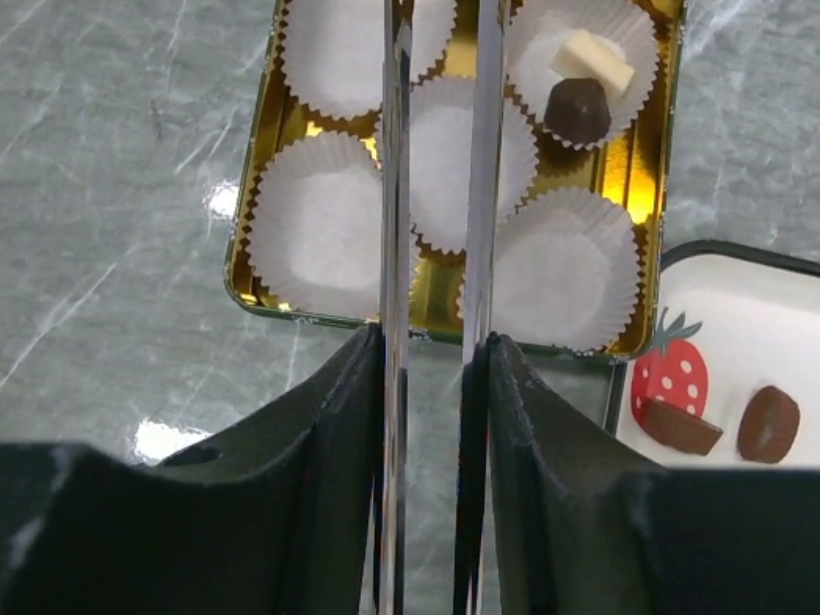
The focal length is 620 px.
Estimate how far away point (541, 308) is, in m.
0.289
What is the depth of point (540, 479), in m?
0.067
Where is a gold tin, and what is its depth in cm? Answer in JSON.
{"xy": [660, 127], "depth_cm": 26.8}
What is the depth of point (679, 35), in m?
0.261
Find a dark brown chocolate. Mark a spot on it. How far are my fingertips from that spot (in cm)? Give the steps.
Where the fingertips would meet: pixel (437, 345), depth ≈ 14.9 cm
Dark brown chocolate: pixel (579, 109), depth ≈ 27.7 cm
Ahead = object depth − fingertip depth = 27.7 − 14.9 = 12.8 cm
Right of the fingertips ≈ 5.9 cm
Down from the fingertips ≈ -9.1 cm
Straight-line distance = √(ahead² + right² + down²) = √(12.8² + 5.9² + (-9.1)²) = 16.8 cm
